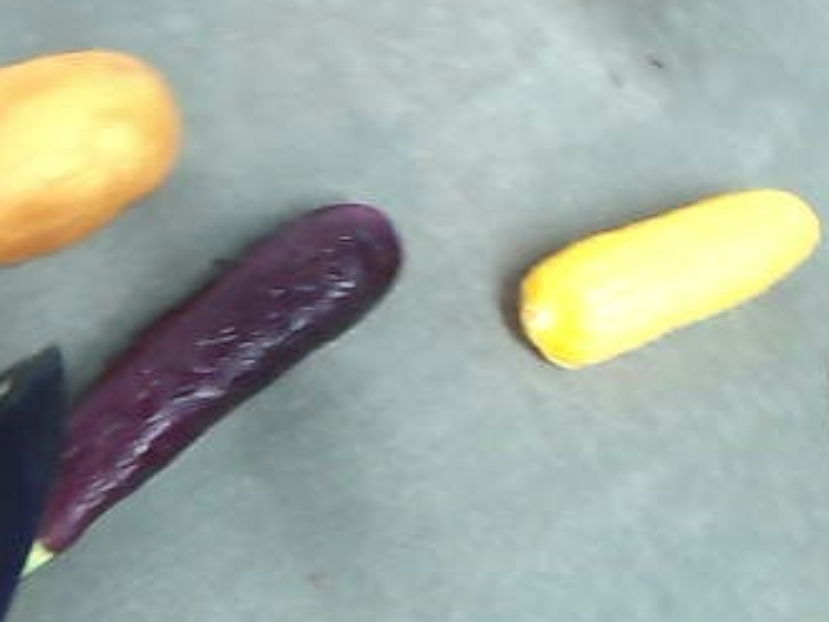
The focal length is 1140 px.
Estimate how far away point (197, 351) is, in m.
0.342
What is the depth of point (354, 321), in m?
0.377
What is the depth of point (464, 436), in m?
0.388
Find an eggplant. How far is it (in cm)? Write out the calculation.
Position in the image: (311, 280)
Edges: (154, 324), (224, 413)
Span in the image = √((224 - 154)² + (413 - 324)²) = 113 px
True span ≈ 3.5 cm
Distance from the camera = focal length × true span / span in the image = 1140 × 3.5 / 113 = 35.3 cm
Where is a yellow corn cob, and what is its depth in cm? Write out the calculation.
Position in the image: (628, 285)
Edges: (649, 221), (689, 321)
Span in the image = √((689 - 649)² + (321 - 221)²) = 108 px
True span ≈ 3.8 cm
Distance from the camera = focal length × true span / span in the image = 1140 × 3.8 / 108 = 40.1 cm
